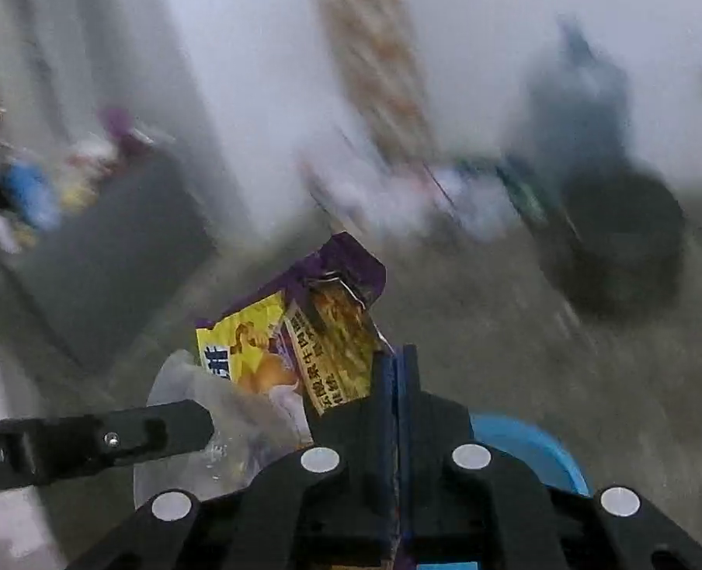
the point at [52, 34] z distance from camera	42.6in.
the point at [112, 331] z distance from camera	46.4in.
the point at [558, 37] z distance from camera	39.9in.
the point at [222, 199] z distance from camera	55.0in.
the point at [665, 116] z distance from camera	38.2in.
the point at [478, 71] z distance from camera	48.1in.
